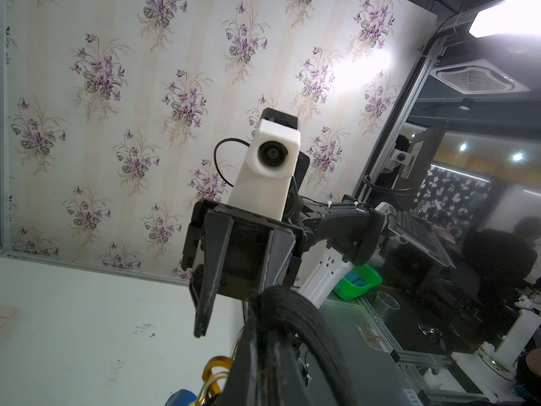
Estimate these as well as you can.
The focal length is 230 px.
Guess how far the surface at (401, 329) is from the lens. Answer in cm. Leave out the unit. 92.2
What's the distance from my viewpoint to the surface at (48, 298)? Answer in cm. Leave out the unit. 52.6
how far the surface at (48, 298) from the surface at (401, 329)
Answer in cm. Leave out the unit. 114.5
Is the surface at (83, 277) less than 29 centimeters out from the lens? No.
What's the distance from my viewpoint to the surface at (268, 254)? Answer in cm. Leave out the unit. 17.0
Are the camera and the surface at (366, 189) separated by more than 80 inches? No.
